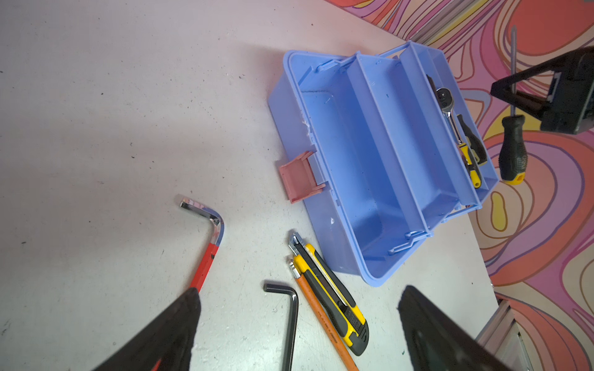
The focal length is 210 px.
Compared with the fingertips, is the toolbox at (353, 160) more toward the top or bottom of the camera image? top
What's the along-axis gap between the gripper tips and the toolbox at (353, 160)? 27.1 centimetres
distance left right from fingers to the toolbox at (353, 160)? 9.8 centimetres right
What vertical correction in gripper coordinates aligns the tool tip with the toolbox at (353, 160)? 4.1 centimetres down
